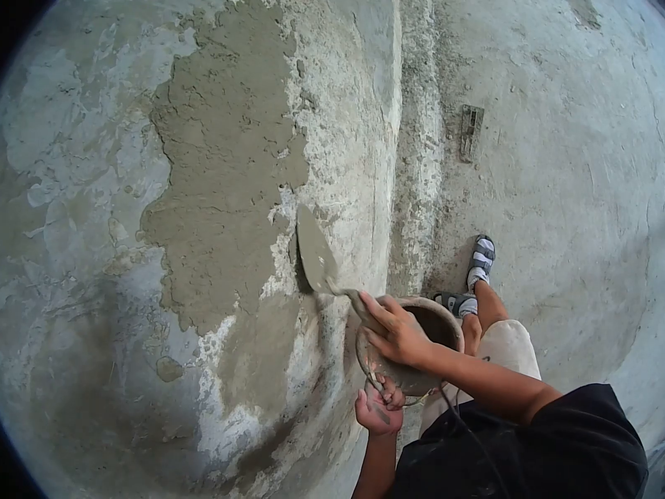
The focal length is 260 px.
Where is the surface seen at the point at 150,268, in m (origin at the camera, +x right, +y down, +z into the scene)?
(-0.172, 0.016, 0.196)

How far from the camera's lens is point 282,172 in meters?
0.36

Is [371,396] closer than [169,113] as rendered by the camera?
No

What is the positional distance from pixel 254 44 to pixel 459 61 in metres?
1.16

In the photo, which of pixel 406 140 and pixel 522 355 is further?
pixel 406 140

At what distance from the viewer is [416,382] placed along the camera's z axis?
609mm

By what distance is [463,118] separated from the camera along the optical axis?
37.96 inches

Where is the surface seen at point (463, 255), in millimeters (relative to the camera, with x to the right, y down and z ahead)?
(616, 26, 1095)

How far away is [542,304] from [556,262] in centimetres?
22.6

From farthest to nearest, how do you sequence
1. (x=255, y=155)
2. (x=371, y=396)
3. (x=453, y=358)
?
1. (x=371, y=396)
2. (x=453, y=358)
3. (x=255, y=155)

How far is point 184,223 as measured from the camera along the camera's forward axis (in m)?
0.23

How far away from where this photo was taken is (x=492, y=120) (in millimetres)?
898

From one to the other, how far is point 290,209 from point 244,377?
268 millimetres

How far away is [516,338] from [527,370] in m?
0.13

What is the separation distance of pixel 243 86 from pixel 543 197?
1.23 meters

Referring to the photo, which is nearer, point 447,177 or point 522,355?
point 522,355

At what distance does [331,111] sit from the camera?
0.47m

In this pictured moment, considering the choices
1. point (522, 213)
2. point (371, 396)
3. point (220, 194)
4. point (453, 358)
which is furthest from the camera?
point (522, 213)

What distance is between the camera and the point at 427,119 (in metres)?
1.01

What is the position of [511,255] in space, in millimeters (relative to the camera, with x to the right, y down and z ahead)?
(831, 24, 985)

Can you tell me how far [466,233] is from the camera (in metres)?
1.07

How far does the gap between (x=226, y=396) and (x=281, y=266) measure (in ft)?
0.71

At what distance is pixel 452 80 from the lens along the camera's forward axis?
93.1 centimetres
